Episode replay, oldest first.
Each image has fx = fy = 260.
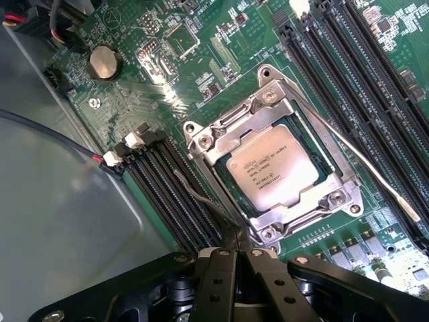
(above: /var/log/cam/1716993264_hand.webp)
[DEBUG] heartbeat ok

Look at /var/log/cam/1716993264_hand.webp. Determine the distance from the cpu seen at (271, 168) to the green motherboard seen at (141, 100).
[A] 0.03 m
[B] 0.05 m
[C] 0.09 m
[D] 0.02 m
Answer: [C]
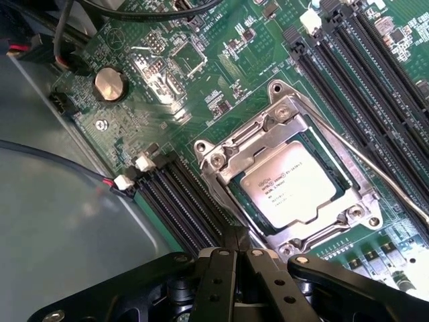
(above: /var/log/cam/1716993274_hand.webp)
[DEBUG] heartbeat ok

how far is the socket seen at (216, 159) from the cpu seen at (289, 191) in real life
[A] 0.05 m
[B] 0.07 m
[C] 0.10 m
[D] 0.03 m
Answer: [A]
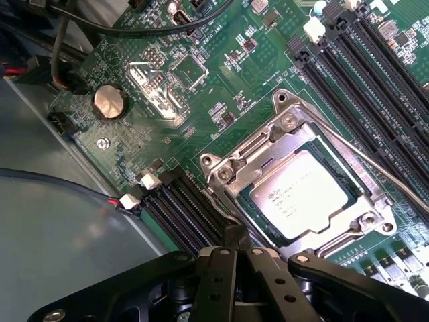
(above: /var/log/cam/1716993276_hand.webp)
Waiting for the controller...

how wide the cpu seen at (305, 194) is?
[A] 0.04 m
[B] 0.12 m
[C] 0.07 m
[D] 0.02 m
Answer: [A]
